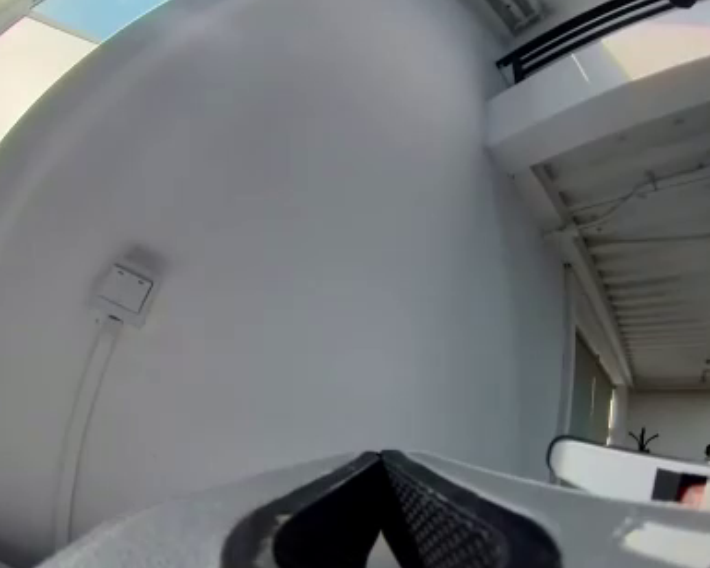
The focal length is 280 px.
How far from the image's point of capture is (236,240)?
1.686 feet

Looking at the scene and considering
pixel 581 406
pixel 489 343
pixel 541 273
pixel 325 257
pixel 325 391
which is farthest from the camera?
pixel 581 406

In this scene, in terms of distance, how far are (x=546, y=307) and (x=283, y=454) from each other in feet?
4.85

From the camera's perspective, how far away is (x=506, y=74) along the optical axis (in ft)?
5.60

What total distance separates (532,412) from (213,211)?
1411 mm

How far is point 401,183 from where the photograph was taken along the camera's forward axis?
0.79 meters

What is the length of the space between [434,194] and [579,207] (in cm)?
134.5

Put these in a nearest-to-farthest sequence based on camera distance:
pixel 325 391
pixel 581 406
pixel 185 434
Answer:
pixel 185 434
pixel 325 391
pixel 581 406

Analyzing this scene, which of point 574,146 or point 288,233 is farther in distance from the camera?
point 574,146

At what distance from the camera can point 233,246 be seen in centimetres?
50.8

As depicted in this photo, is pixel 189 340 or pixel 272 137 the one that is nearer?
pixel 189 340

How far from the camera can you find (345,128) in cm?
71.8

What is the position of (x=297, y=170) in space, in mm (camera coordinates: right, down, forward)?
(-130, -257, 613)

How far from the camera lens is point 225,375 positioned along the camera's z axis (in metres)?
0.45

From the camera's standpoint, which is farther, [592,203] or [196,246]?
[592,203]

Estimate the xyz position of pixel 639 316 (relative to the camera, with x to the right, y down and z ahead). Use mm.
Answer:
(2988, 254, 2083)

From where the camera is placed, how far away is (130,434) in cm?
34.2

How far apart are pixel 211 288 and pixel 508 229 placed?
1.20 m

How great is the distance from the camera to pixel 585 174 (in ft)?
4.16

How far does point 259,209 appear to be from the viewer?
21.60 inches

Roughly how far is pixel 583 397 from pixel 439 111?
2908 millimetres

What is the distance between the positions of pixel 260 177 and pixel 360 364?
0.45 meters

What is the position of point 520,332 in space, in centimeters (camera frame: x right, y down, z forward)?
(72.2, 20.2, 107.2)
